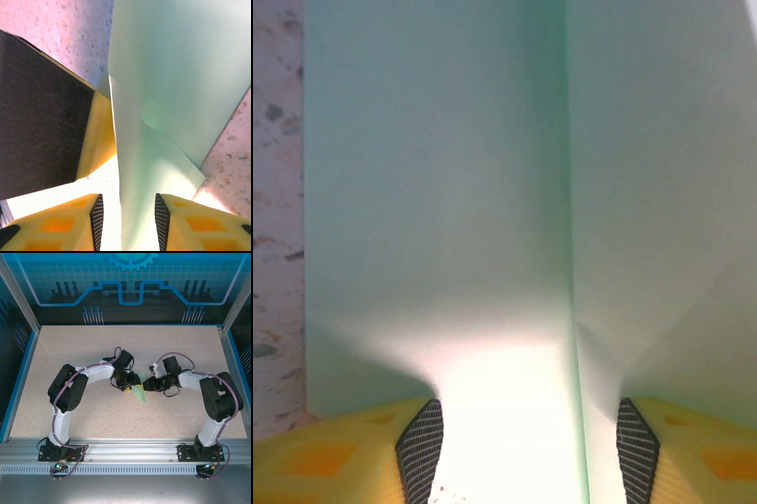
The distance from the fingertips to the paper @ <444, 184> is 5 centimetres.
